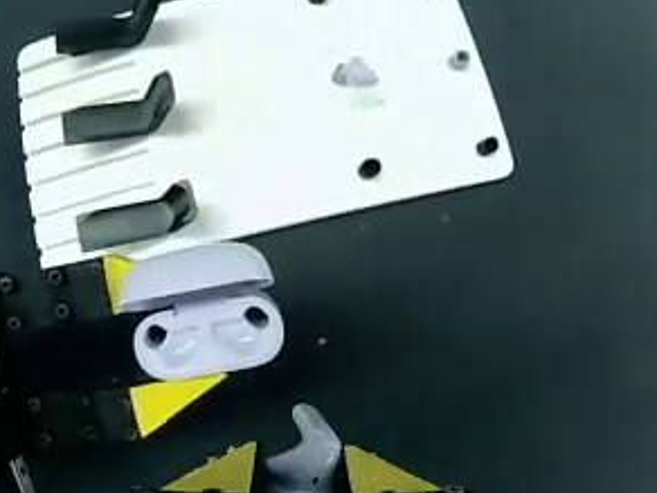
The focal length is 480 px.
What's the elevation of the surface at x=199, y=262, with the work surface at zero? 0.136 metres.
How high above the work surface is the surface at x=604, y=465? 0.000 metres.
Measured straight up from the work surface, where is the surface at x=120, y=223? 0.033 metres.
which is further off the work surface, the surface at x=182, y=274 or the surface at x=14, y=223 The surface at x=182, y=274.
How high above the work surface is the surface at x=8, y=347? 0.117 metres.
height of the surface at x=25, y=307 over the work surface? 0.118 metres.
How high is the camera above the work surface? 0.275 metres.
